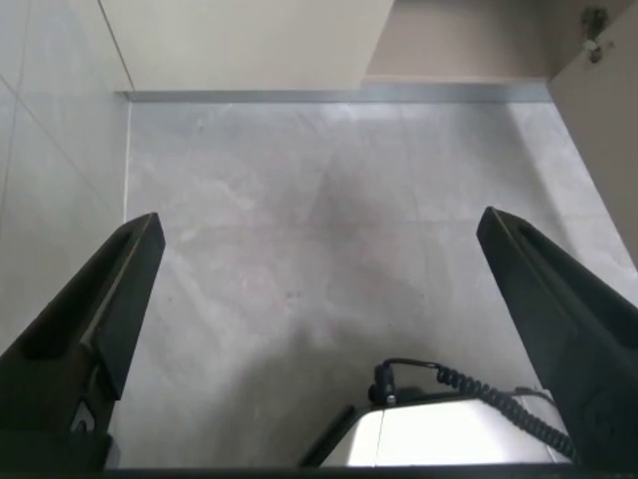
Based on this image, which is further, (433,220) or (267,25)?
(433,220)

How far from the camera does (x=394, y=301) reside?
722 mm

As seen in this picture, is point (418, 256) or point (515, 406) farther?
point (418, 256)

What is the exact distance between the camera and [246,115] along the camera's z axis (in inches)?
30.68

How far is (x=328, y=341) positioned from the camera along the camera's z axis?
0.69 metres

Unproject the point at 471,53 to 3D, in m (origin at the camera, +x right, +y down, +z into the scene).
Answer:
(0.254, -0.312, 0.748)

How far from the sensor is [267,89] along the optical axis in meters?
0.71

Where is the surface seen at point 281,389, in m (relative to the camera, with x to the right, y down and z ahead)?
(-0.059, 0.229, 0.657)

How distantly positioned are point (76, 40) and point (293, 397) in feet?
1.84

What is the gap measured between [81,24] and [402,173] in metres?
0.54

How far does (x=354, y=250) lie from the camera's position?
735 mm

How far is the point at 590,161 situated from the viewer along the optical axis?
71.4 centimetres

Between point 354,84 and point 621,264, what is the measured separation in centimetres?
58.2

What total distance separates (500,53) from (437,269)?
15.00 inches

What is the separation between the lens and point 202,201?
2.395 ft

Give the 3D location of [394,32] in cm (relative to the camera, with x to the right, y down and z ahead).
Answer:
(12.3, -34.1, 72.7)

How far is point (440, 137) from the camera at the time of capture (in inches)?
32.33

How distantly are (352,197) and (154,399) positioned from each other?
1.494ft

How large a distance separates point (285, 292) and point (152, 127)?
1.240 feet

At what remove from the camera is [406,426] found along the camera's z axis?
48.9cm

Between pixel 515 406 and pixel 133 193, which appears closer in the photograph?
pixel 515 406
